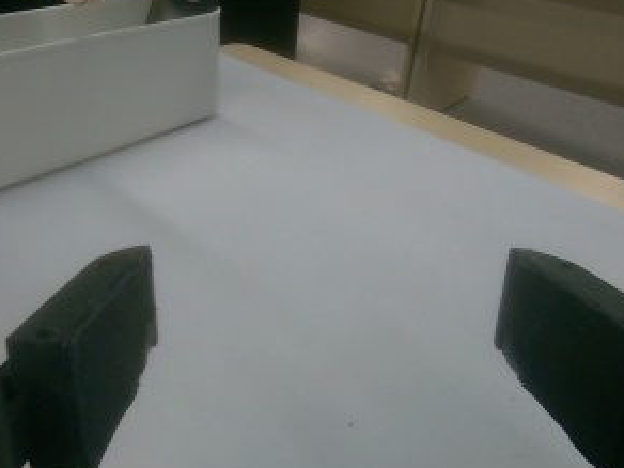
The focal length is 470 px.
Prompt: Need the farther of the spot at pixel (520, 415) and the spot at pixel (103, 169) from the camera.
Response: The spot at pixel (103, 169) is further.

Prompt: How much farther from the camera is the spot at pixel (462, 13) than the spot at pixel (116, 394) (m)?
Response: Around 1.536 m, I think.

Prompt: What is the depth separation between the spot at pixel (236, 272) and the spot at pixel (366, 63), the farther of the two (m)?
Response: 2.150 m farther.

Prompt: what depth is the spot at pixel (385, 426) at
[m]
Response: Roughly 0.208 m from the viewpoint.

